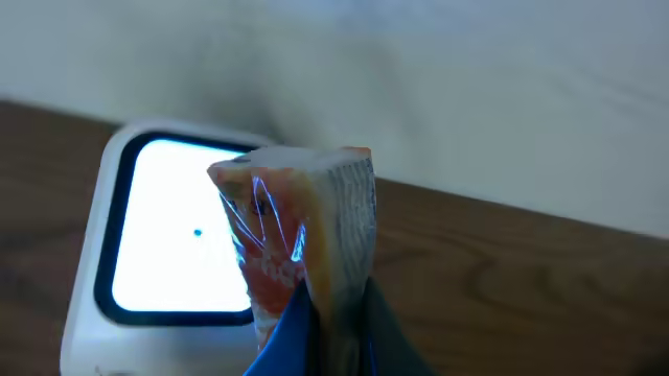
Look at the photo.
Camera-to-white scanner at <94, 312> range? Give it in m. It's about 0.132 metres away.
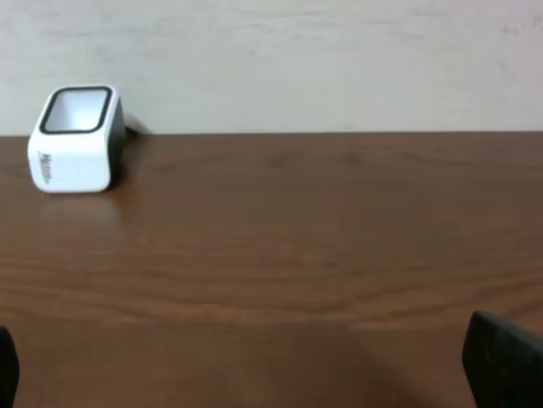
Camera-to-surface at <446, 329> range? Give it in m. It's about 0.318 metres away.
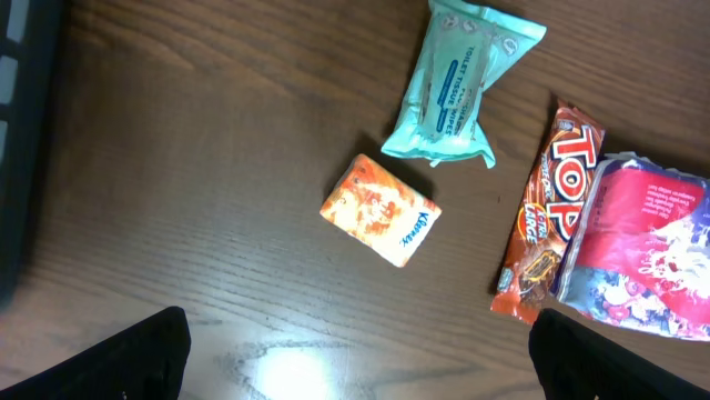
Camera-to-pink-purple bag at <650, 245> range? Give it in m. It's about 0.252 metres away.
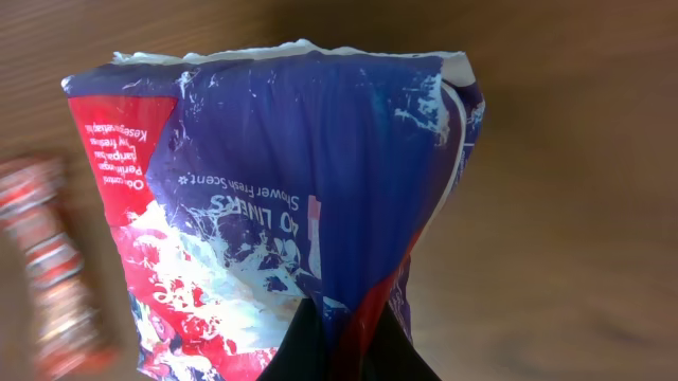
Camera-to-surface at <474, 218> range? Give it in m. It's about 0.260 metres away.
